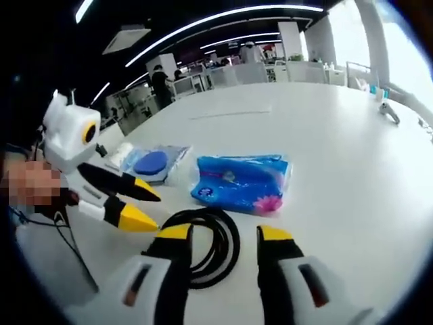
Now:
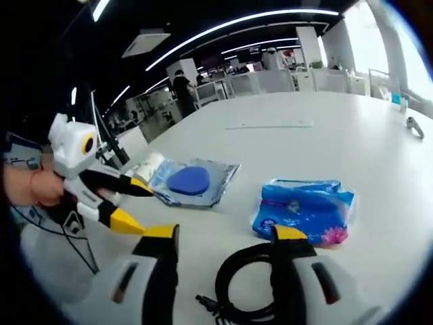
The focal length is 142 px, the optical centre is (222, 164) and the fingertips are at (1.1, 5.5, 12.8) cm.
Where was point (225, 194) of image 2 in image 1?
[174, 170]
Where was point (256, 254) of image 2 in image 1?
[192, 217]
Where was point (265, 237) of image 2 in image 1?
[201, 203]
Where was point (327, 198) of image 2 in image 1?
[261, 167]
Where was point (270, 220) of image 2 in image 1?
[208, 188]
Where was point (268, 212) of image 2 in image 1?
[206, 182]
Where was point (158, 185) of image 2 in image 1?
[127, 169]
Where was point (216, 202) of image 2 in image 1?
[166, 176]
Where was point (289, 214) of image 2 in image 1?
[225, 183]
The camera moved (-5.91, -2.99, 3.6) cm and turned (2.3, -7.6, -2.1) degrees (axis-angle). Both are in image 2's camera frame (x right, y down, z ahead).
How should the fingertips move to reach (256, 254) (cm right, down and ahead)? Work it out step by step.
Match in image 1: (192, 217)
Lens distortion: too large to triangulate
Depth ≈ 14.1 cm
Right of the camera ≈ 4.1 cm
Down from the camera ≈ 10.6 cm
Offset = (right, down, depth) − fingertips = (4.1, 10.6, 14.1) − (1.1, 5.5, 12.8) = (3.0, 5.1, 1.3) cm
Would the fingertips close on that exact spot? no
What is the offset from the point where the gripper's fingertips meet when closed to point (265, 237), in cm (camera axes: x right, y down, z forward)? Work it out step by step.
Match in image 1: (201, 203)
Lens distortion: too large to triangulate
Depth ≈ 16.2 cm
Right of the camera ≈ 5.7 cm
Down from the camera ≈ 9.6 cm
Offset = (right, down, depth) − fingertips = (5.7, 9.6, 16.2) − (1.1, 5.5, 12.8) = (4.6, 4.1, 3.4) cm
Would the fingertips close on that exact spot? no
